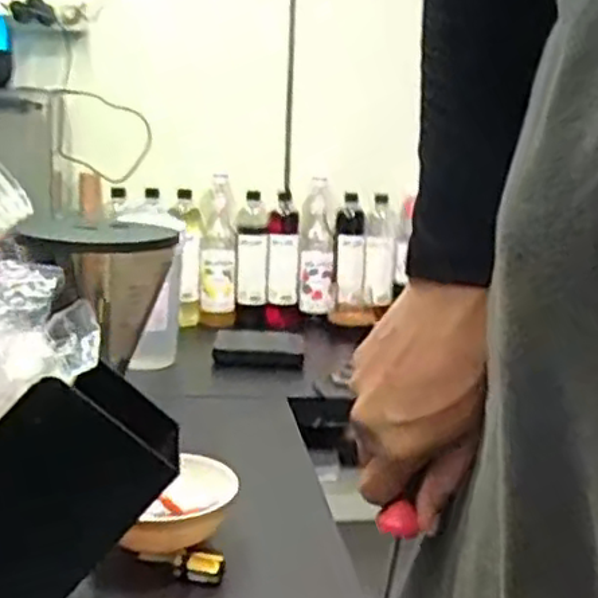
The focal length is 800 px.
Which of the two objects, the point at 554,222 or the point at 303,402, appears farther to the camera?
the point at 303,402

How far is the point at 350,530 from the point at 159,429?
0.808 m

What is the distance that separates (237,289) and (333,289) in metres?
0.209

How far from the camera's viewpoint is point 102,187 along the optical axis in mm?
1673

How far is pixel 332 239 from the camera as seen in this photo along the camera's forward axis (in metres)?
1.778

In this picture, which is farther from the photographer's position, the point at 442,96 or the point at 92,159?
the point at 92,159

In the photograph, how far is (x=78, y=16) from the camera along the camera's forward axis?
1513mm

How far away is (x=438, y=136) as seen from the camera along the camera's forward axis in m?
0.432

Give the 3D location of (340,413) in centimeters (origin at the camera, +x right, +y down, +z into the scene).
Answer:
(6.7, 18.1, 129.7)

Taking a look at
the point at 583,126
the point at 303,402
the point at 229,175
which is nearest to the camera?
the point at 583,126

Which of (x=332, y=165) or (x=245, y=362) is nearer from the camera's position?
(x=245, y=362)

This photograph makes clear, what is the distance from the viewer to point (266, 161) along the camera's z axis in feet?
6.024

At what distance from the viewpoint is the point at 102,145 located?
148.0cm

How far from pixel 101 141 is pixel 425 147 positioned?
1150 millimetres

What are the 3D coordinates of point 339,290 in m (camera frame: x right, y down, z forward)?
(0.087, -0.019, 1.735)

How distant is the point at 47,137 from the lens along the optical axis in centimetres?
146.3

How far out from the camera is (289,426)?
1.258 metres

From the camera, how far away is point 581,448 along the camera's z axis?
9.34 inches

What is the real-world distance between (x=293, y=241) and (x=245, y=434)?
604mm

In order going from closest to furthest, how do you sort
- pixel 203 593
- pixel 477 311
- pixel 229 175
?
pixel 477 311 → pixel 203 593 → pixel 229 175

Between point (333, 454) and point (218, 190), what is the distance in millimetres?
623

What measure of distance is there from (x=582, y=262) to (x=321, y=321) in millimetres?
1500

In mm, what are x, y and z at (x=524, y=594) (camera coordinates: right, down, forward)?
(81, 105, 292)
